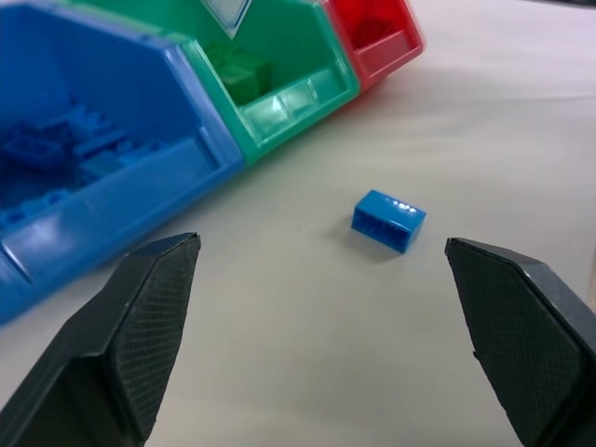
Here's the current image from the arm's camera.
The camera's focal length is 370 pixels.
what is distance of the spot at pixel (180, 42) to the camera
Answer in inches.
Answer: 6.8
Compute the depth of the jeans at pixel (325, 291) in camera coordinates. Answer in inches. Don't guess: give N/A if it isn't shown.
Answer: N/A
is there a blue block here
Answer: Yep.
